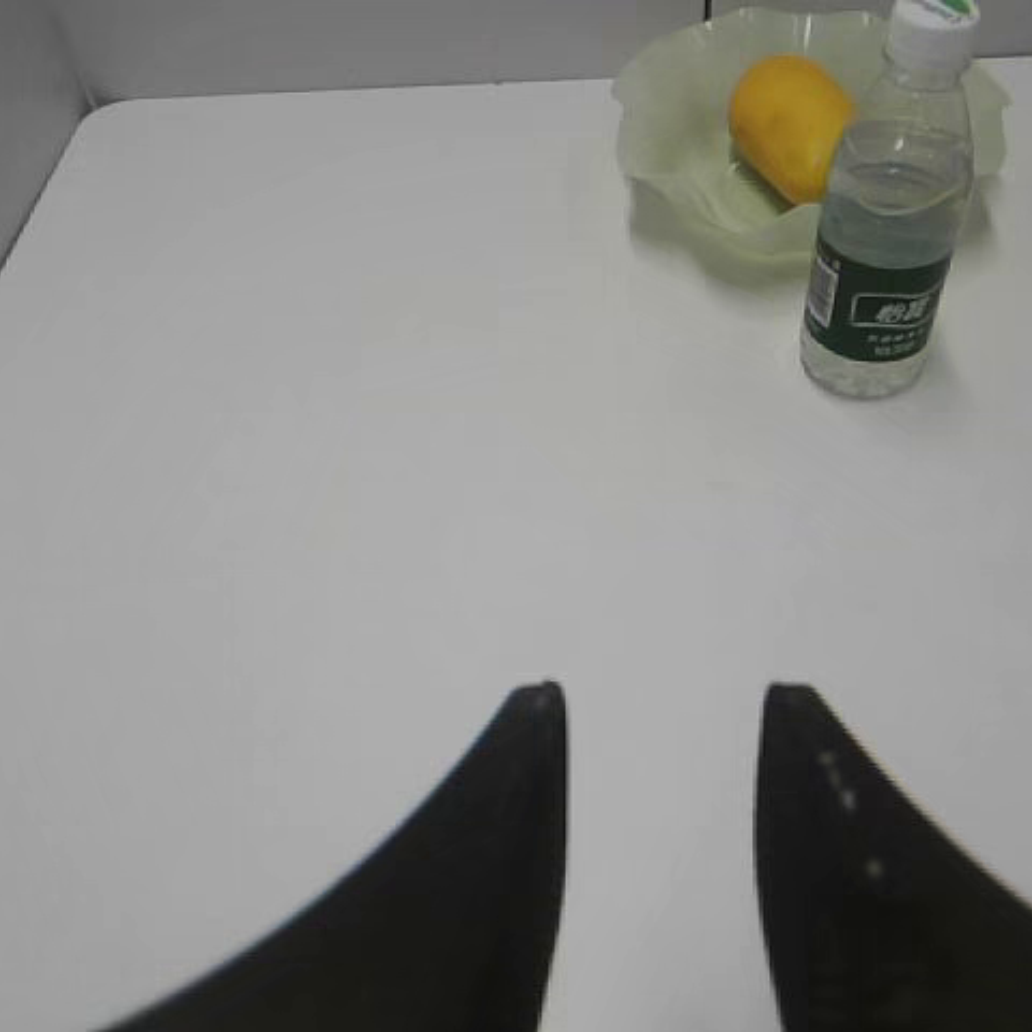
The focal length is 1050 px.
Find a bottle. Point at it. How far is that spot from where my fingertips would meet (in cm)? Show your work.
Where the fingertips would meet: at (660, 791), depth ≈ 12.0 cm
Bottle: at (901, 173), depth ≈ 41.1 cm
Forward = object depth - fingertip depth = 41.1 - 12.0 = 29.1 cm
Right of the fingertips ≈ 10.0 cm
Down from the fingertips ≈ -15.4 cm
Distance = √(forward² + right² + down²) = √(29.1² + 10.0² + (-15.4)²) = 34.4 cm
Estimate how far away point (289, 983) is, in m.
0.065
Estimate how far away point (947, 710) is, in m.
0.385
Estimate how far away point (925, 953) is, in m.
0.069
